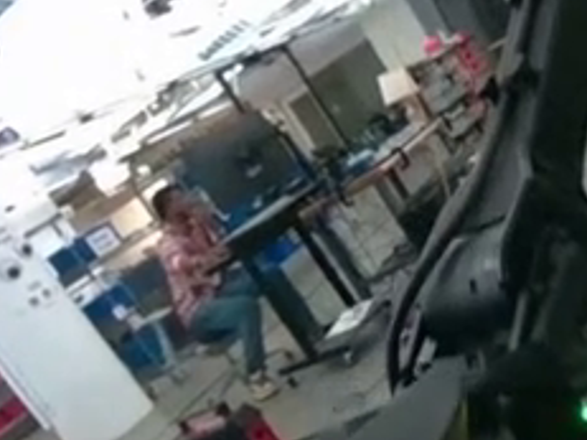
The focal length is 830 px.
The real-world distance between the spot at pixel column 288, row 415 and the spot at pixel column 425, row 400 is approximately 391cm.
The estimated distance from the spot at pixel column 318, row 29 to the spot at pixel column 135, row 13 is 104cm.
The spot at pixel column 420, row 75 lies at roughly 484cm from the camera.
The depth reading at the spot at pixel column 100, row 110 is 518cm.
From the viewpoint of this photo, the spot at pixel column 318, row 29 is 504cm away.
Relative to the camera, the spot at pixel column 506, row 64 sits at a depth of 38cm.
